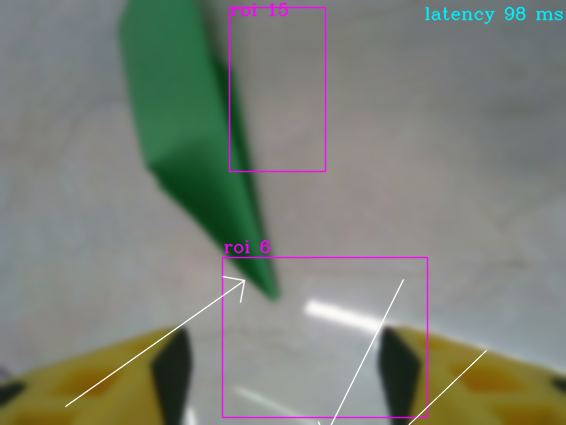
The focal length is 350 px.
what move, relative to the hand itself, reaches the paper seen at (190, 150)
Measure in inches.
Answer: 2.4 inches left, 0.4 inches up and 6.0 inches forward
